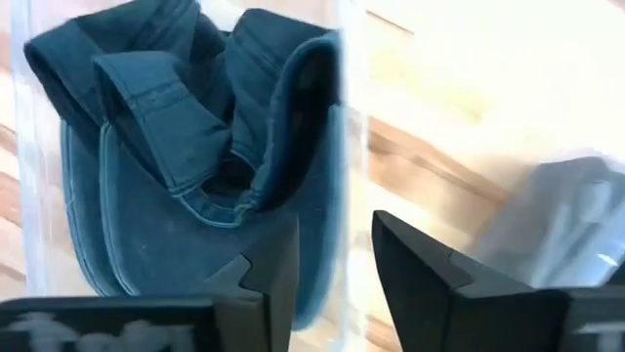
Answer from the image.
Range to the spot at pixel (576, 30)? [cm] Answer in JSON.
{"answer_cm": 29.4}
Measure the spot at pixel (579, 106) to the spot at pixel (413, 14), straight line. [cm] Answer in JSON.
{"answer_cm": 18.0}
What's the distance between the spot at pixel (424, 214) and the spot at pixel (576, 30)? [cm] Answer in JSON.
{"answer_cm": 22.1}
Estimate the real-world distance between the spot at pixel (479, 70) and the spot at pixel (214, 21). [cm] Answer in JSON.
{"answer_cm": 25.9}
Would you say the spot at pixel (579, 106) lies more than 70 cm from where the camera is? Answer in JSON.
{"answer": false}
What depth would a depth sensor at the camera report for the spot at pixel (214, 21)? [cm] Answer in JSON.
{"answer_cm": 30.7}
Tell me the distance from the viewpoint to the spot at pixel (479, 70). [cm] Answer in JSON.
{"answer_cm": 30.0}
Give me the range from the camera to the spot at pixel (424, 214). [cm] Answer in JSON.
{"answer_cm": 31.2}
